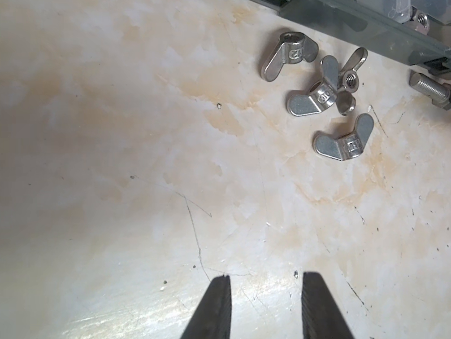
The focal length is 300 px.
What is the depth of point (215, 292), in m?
0.084
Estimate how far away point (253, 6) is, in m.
0.217
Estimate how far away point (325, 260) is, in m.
0.229
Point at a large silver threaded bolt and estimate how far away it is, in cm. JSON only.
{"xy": [437, 90], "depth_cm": 29.6}
